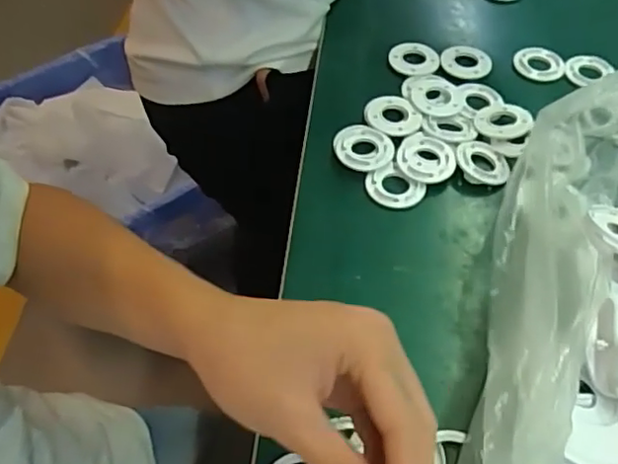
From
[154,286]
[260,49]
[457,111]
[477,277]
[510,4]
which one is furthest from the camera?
[510,4]

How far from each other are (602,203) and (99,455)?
16.77 inches

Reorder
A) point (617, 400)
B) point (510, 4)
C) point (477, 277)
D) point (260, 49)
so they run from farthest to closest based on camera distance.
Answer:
point (510, 4), point (260, 49), point (477, 277), point (617, 400)

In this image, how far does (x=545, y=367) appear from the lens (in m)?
0.30

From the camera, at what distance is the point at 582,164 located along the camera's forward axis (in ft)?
1.56

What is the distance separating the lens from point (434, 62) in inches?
21.45

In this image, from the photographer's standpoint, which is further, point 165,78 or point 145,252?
point 165,78

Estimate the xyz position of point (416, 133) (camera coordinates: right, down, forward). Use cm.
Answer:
(8.6, -7.8, 48.2)

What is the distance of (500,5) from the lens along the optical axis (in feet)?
2.04

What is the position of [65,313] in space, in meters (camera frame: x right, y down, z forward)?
(-0.149, 0.050, 0.369)

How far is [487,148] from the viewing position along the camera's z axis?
0.48 metres

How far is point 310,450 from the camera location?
249 millimetres

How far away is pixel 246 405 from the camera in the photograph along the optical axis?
0.26 metres

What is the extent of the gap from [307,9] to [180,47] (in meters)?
0.12

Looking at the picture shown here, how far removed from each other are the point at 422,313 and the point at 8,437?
0.29m

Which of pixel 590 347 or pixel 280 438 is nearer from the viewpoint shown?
pixel 280 438

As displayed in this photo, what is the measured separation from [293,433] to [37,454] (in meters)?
0.28

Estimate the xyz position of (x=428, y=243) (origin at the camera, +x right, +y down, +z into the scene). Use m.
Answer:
(0.085, 0.008, 0.429)

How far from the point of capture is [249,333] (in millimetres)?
267

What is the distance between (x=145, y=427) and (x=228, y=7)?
371 millimetres

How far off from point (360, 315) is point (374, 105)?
28.6 cm

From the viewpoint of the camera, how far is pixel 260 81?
1.893 feet

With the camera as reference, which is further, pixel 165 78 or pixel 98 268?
pixel 165 78
